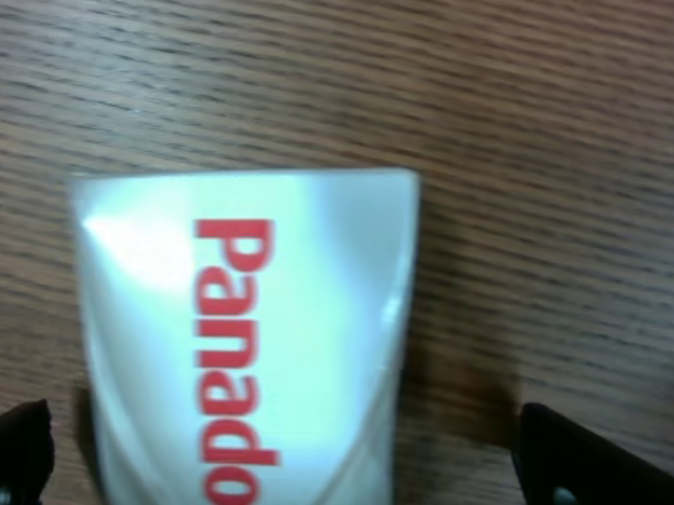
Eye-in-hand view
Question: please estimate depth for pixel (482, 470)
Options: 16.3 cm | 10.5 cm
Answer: 10.5 cm

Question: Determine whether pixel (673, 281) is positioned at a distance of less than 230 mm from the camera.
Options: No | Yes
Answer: Yes

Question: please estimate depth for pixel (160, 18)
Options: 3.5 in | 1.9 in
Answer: 3.5 in

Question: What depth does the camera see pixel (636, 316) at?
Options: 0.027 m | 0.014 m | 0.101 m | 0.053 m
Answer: 0.101 m

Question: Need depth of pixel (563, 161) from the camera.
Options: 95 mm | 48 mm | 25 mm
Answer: 95 mm

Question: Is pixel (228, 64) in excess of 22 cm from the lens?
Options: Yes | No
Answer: No

